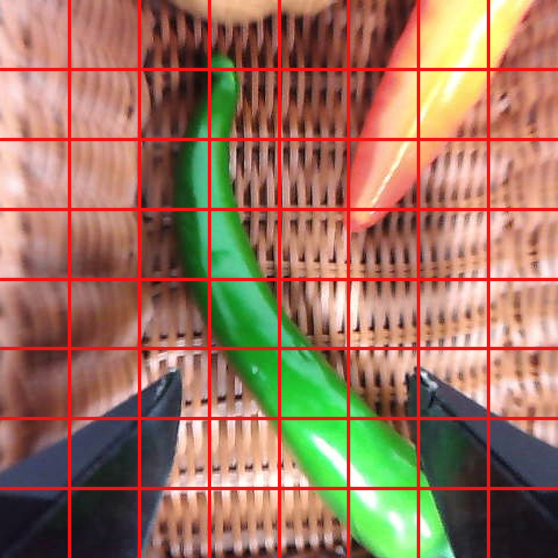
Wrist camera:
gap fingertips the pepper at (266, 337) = 0.027 meters
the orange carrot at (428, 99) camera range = 0.166 meters
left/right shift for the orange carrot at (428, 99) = 0.041 meters right
